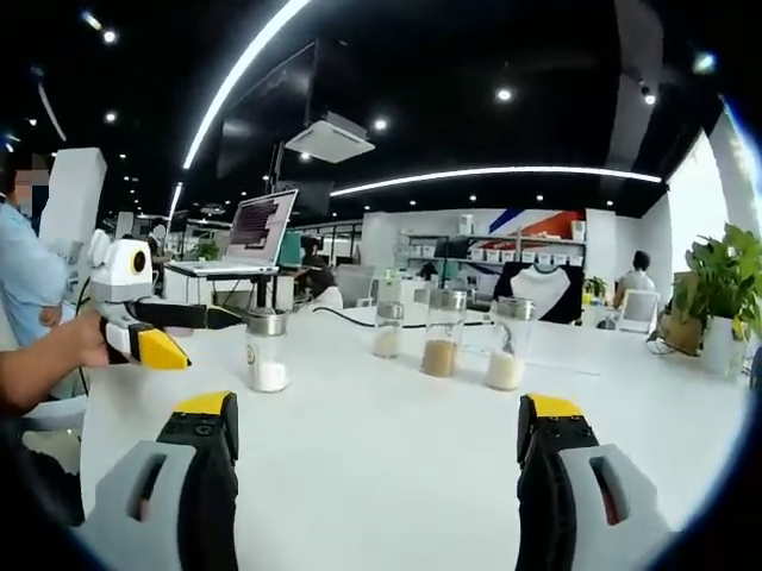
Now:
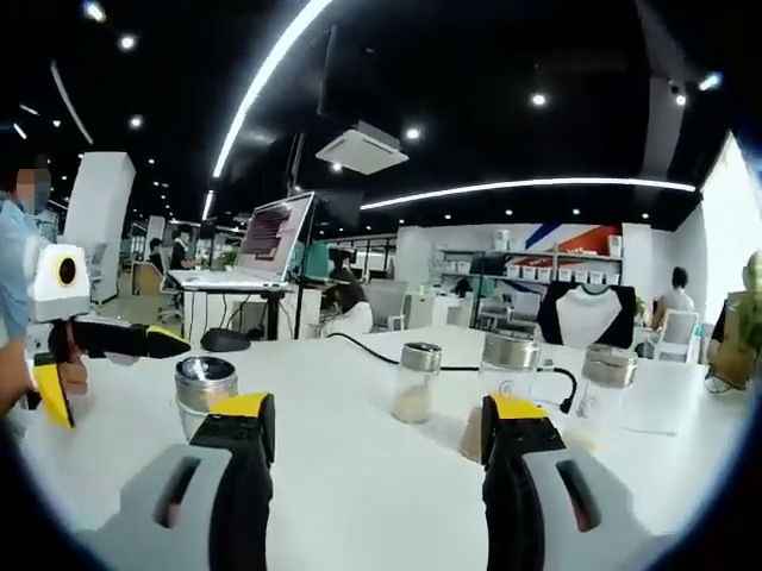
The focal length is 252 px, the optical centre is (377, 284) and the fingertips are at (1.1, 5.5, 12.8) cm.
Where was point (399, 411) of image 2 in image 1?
[379, 350]
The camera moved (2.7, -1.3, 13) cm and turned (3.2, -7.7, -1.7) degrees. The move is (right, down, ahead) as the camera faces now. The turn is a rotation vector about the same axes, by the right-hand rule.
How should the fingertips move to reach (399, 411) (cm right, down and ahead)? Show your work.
In image 1: (379, 350)
Lens distortion: too large to triangulate
Estimated depth ≈ 25.7 cm
Right of the camera ≈ 2.4 cm
Down from the camera ≈ 14.2 cm
From the fingertips = (right, down, depth) - fingertips = (2.4, 14.2, 25.7) - (1.1, 5.5, 12.8) = (1.3, 8.7, 12.9) cm
Between the fingers? no
